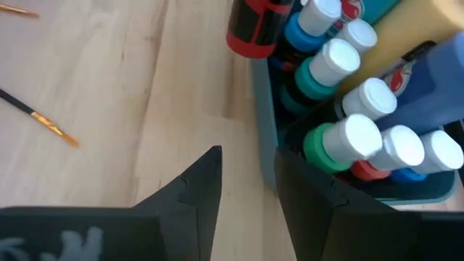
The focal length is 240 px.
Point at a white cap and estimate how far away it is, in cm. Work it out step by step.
Pixel: (444, 159)
Endpoints: (433, 132), (438, 171)
Span in the image = √((438 − 433)² + (171 − 132)²) = 39 px
Physical span ≈ 2.6 cm
Distance from the camera = focal length × physical span ÷ span in the image = 240 × 2.6 ÷ 39 = 16.0 cm
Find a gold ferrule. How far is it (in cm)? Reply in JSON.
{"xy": [42, 119], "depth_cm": 18.1}
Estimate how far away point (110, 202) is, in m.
0.177
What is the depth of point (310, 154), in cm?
16.0
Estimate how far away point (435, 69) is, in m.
0.142
